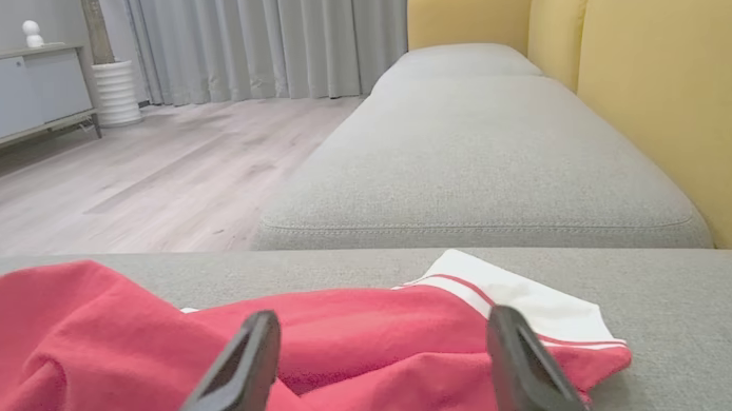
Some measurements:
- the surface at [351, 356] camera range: 253 millimetres
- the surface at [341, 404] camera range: 219 millimetres
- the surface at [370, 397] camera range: 219 millimetres
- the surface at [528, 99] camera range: 1124 millimetres
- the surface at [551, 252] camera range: 435 millimetres
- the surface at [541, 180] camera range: 651 millimetres
